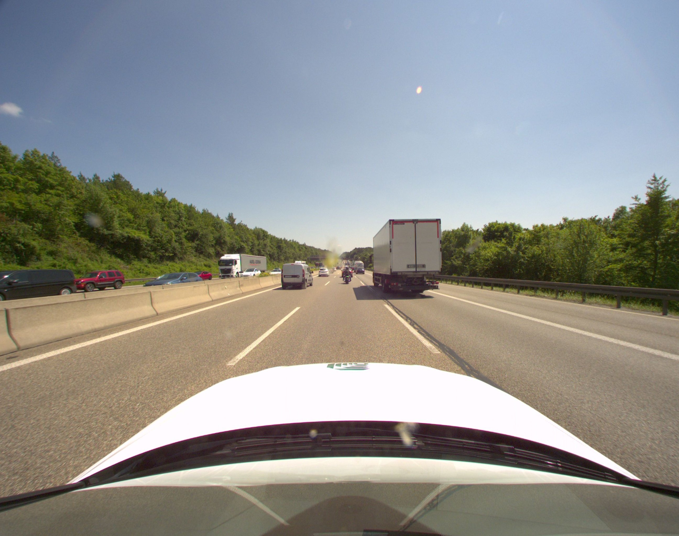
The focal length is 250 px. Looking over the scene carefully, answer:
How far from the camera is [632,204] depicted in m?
17.1

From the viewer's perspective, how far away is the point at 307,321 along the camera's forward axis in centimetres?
713

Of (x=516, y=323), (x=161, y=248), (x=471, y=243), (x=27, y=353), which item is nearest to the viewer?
(x=27, y=353)

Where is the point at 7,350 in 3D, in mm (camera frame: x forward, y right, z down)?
(4753, -6299, 1548)

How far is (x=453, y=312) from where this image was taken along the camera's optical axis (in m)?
8.34

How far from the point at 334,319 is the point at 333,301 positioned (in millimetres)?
3817

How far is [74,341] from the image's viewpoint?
5497 millimetres

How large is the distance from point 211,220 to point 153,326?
237 feet

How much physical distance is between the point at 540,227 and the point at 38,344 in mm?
32947

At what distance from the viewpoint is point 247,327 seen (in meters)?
6.60

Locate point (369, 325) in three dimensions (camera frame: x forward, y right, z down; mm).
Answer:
(6577, 659, 1523)

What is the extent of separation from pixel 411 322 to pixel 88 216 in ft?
162

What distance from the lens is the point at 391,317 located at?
25.2 feet

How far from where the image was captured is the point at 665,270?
572 inches

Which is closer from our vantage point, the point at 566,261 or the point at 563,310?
the point at 563,310

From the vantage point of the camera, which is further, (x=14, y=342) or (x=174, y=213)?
(x=174, y=213)

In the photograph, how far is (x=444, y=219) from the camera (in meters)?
12.2

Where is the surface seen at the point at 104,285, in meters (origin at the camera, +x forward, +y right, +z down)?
(22.70, -21.40, 1.68)

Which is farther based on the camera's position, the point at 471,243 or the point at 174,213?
the point at 174,213

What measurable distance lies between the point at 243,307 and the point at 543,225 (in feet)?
94.6

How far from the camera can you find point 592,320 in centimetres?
685

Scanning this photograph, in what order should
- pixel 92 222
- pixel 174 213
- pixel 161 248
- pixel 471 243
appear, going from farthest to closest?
pixel 174 213, pixel 161 248, pixel 92 222, pixel 471 243

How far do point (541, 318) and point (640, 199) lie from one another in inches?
720
